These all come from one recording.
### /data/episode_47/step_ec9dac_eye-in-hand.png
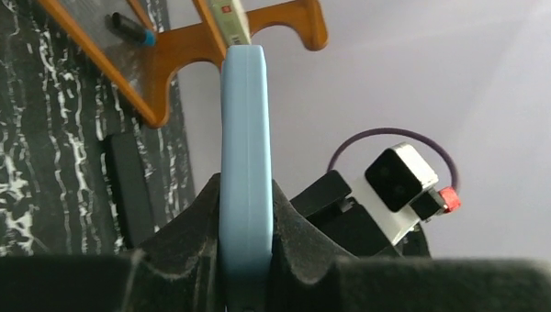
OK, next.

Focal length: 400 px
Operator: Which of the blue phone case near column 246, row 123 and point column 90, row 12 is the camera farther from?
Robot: point column 90, row 12
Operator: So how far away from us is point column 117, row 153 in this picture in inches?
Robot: 19.4
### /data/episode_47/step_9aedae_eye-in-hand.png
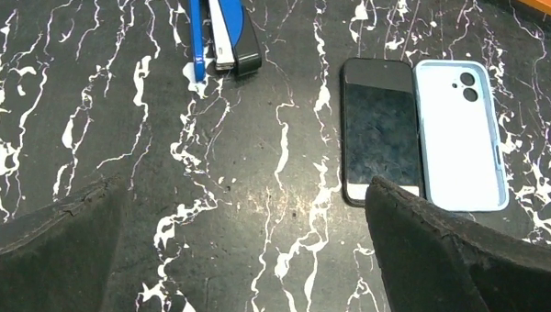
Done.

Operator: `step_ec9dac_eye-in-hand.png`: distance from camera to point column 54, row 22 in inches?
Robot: 16.6
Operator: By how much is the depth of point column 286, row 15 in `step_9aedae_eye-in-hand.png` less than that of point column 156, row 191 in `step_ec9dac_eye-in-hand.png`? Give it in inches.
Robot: 8.5
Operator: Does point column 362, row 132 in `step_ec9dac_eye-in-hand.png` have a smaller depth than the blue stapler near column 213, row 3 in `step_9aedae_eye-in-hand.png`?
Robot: no
